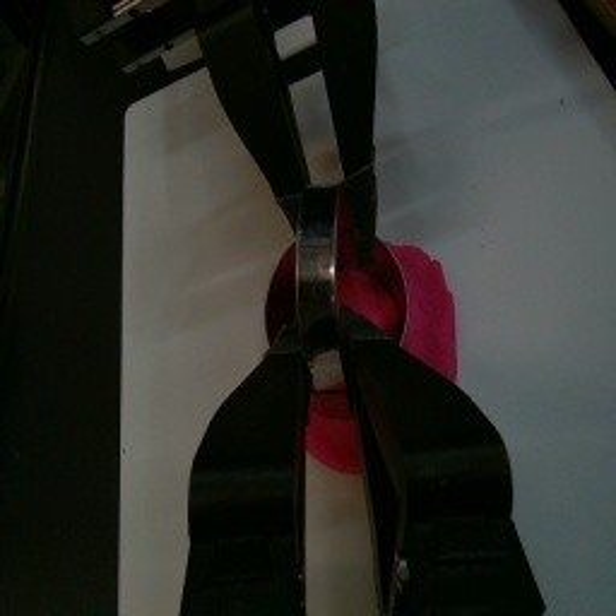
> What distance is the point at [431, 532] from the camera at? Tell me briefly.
7.0 centimeters from the camera.
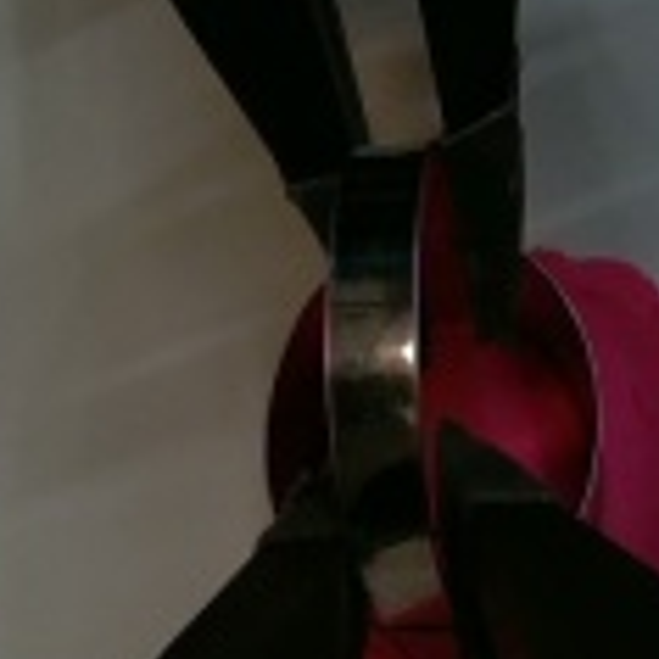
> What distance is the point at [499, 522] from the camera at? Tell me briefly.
11.8 centimeters from the camera.
